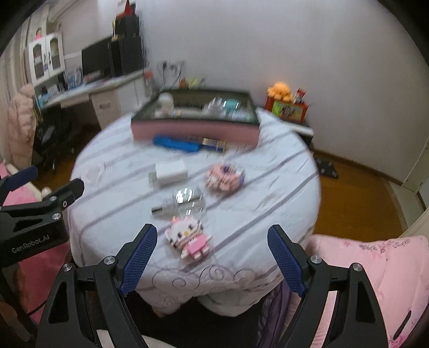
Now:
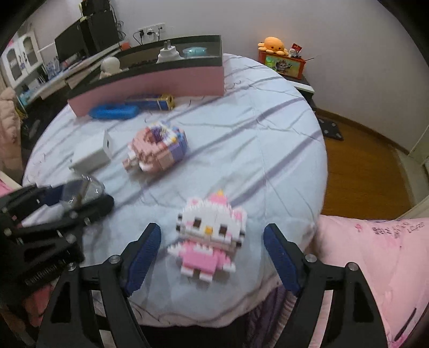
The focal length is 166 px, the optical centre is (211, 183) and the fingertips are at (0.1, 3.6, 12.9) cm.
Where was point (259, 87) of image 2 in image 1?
[279, 141]
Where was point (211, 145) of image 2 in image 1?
[257, 179]
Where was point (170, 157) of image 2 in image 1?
[238, 184]
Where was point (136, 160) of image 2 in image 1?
[217, 183]
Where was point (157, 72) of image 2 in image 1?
[215, 124]
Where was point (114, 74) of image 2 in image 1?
[182, 117]
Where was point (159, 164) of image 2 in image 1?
[231, 187]
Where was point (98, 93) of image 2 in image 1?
[163, 128]
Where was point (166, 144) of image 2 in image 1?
[236, 176]
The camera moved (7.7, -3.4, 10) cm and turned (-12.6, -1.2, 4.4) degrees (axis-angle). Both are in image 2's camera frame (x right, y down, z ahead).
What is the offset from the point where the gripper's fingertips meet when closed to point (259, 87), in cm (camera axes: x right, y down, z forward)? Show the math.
In image 1: (279, 141)
Lens distortion: too large to triangulate
Estimated depth ≈ 21.5 cm
Right of the camera ≈ 7.5 cm
Down from the camera ≈ -14.7 cm
From the fingertips = (right, down, depth) - fingertips = (7.5, -14.7, 21.5) - (0.1, 3.6, 12.9) = (7.4, -18.3, 8.6) cm
Between the fingers? no
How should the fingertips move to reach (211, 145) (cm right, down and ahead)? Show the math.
In image 1: (257, 179)
Lens distortion: small
With the camera's turn undone = (257, 179) rotated by (12.6, 1.2, -4.4) degrees = (260, 138)
Parallax in x = 260 - 211 = 49 px
Pixels from centre = 260 - 211 = 49 px
Depth = (focal length · move right - pixels from centre · move ahead) / parallax = (166 · 7.7 - 49 · 10) / 49 = (1278.2 - 490) / 49 = 788.2 / 49 = 16.1 cm
Right of the camera ≈ 0.1 cm
Down from the camera ≈ -3.8 cm
From the fingertips = (right, down, depth) - fingertips = (0.1, -3.8, 16.1) - (0.1, 3.6, 12.9) = (0.0, -7.4, 3.2) cm
Between the fingers? no
